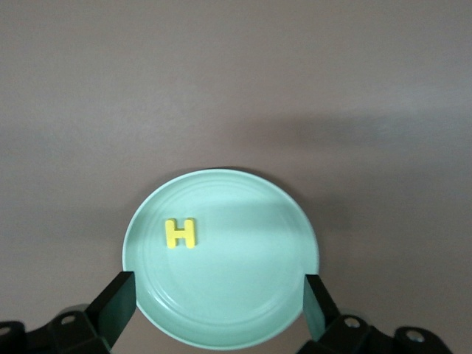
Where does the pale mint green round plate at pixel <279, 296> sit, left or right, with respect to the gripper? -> Right
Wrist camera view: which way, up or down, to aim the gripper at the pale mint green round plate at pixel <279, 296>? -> Down
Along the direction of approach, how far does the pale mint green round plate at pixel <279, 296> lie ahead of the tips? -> 142 mm
